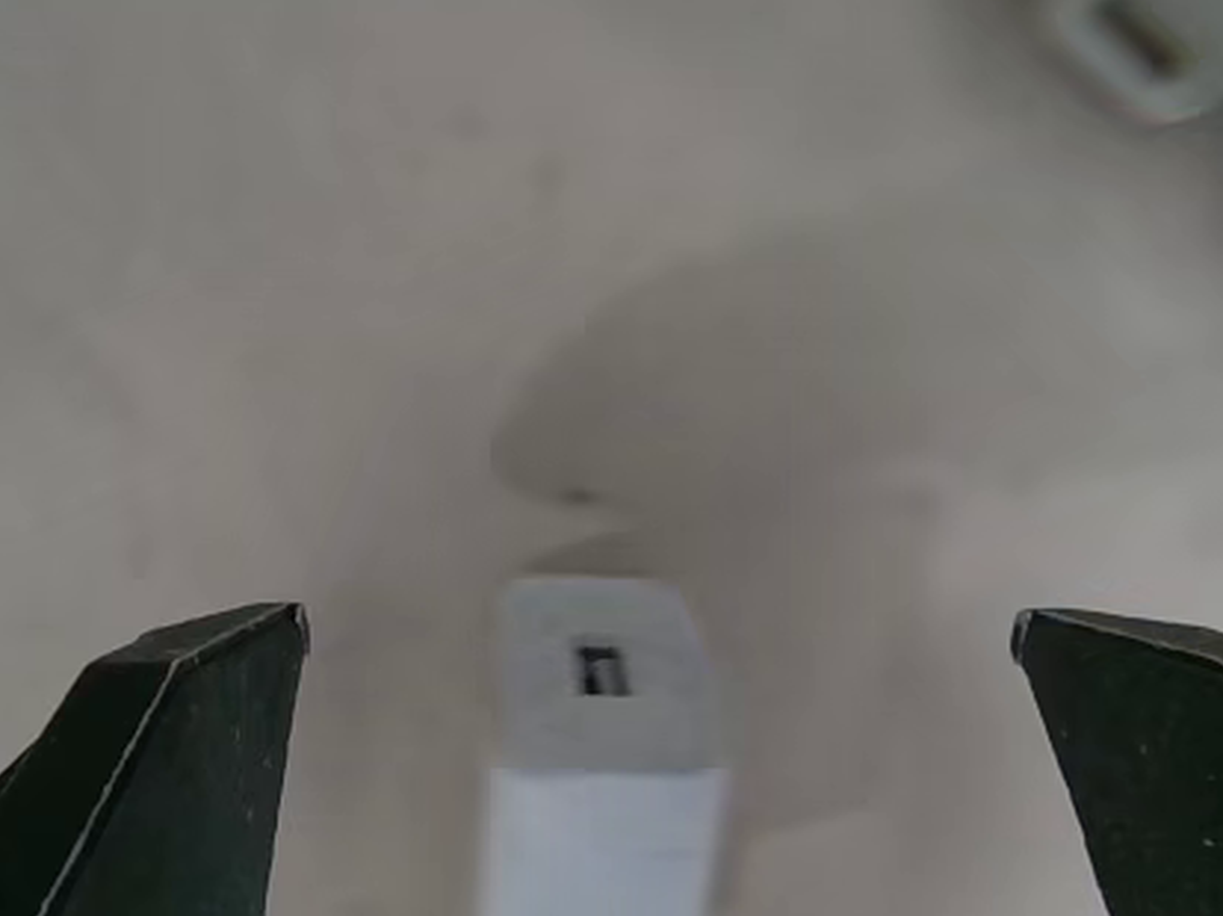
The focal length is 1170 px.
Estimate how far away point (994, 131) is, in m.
0.117
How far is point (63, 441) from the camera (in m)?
0.125
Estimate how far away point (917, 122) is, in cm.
11.6
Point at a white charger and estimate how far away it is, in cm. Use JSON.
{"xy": [592, 846], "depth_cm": 10.7}
